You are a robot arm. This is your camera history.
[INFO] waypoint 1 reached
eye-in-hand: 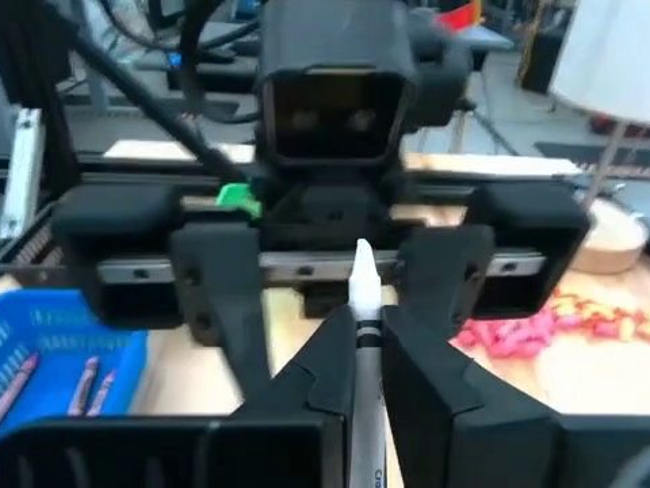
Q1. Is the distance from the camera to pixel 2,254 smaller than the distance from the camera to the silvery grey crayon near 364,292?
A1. No

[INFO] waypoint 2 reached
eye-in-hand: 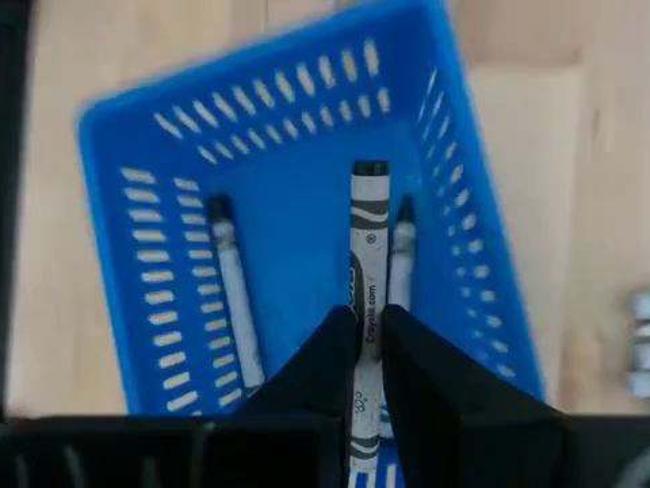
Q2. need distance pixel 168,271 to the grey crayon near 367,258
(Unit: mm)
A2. 82

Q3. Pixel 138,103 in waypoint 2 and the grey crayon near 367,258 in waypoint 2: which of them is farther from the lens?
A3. pixel 138,103 in waypoint 2

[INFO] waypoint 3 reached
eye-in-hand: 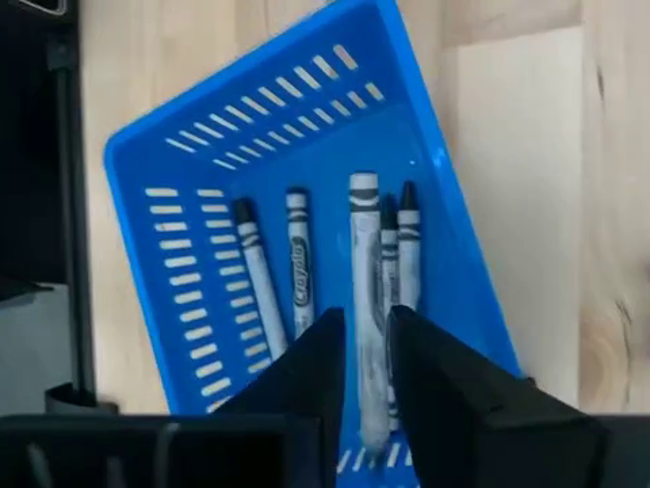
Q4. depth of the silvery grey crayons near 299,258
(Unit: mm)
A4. 180

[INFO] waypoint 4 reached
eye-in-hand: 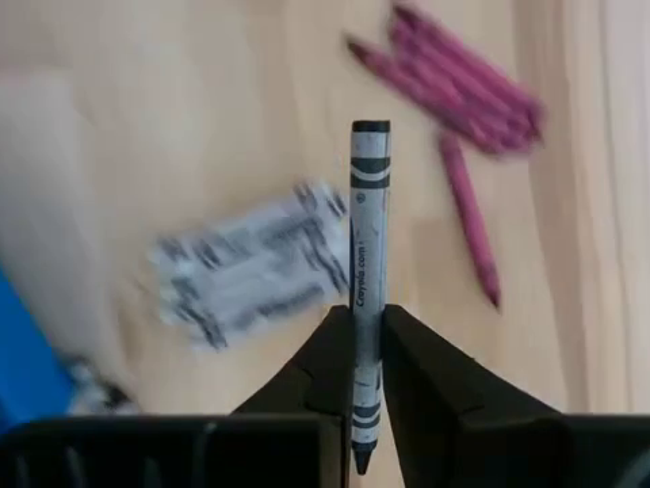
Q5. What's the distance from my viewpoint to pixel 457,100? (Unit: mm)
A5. 201

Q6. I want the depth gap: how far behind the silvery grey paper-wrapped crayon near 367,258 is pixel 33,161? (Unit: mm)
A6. 83

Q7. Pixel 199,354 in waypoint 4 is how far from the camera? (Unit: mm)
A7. 199

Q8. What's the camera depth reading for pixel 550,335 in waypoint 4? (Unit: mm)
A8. 231

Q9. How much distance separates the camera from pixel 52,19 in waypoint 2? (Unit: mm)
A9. 209

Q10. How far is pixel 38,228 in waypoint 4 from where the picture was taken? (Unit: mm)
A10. 182

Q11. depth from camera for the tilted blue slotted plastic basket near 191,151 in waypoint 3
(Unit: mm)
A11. 169

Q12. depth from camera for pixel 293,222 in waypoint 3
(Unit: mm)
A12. 180

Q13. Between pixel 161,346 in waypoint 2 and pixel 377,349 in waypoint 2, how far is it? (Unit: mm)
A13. 76

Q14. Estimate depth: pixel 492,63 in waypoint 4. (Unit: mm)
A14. 210

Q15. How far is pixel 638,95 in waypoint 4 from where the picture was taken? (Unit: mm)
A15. 226

